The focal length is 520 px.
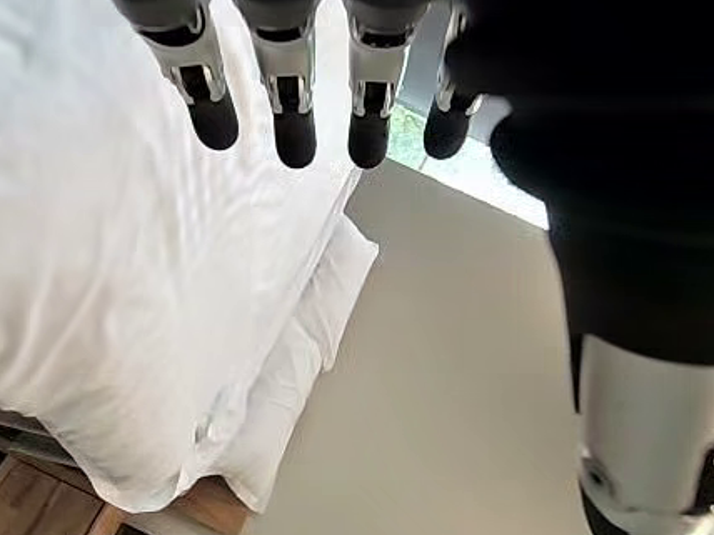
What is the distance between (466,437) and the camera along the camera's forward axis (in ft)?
6.03

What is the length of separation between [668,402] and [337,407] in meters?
1.77

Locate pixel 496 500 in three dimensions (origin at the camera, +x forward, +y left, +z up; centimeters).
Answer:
(176.9, -47.6, -79.8)

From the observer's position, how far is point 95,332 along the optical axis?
0.41 meters

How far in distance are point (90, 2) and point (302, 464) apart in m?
1.61

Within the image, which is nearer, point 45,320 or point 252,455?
point 45,320

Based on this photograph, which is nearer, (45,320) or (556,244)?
(556,244)

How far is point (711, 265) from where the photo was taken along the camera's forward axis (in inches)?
2.86

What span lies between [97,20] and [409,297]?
5.777ft

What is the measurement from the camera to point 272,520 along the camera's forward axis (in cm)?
163.2

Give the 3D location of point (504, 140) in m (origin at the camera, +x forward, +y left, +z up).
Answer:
(0.081, -0.023, 0.020)

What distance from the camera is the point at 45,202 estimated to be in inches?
12.00

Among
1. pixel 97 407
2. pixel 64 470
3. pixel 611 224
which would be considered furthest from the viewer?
pixel 64 470

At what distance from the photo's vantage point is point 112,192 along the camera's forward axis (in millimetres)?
348

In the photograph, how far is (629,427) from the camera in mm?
108

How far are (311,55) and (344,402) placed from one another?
1741 millimetres

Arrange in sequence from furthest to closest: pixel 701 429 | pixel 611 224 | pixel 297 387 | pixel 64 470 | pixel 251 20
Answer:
1. pixel 297 387
2. pixel 64 470
3. pixel 251 20
4. pixel 701 429
5. pixel 611 224

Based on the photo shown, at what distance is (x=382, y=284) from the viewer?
2016mm

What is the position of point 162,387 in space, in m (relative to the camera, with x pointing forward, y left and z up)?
(0.648, 0.239, -0.148)

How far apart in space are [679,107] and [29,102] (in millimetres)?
316

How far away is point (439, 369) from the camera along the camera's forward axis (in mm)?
1921

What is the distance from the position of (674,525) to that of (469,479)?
1807 millimetres

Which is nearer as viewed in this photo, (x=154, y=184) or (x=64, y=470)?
(x=154, y=184)
